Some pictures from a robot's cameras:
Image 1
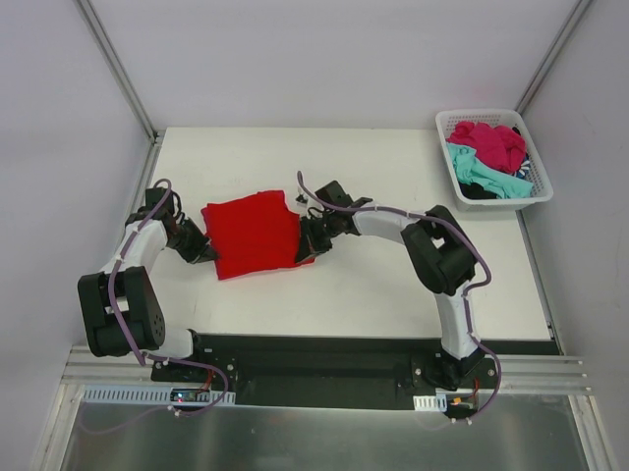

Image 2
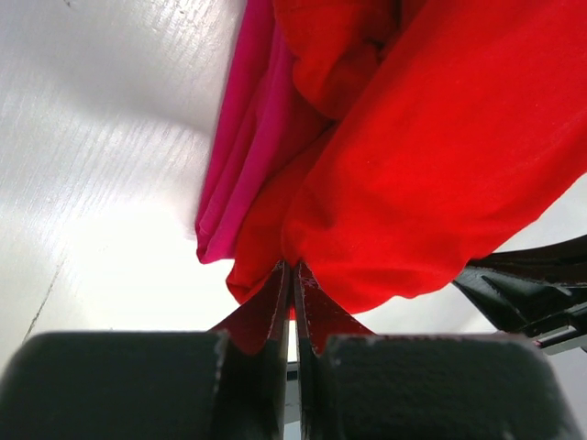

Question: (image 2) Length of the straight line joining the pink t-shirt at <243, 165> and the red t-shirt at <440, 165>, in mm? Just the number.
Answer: 84

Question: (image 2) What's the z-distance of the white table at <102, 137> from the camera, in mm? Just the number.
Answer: 137

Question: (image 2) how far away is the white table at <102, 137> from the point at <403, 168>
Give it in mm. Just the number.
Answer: 117

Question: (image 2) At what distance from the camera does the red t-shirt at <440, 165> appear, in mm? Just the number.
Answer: 147

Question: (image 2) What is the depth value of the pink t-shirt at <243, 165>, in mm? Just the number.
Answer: 161

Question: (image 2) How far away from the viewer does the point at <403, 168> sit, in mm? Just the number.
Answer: 142

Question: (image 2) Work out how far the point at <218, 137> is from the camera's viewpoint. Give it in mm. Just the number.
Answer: 156

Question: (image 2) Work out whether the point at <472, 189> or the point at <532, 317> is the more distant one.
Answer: point at <532, 317>

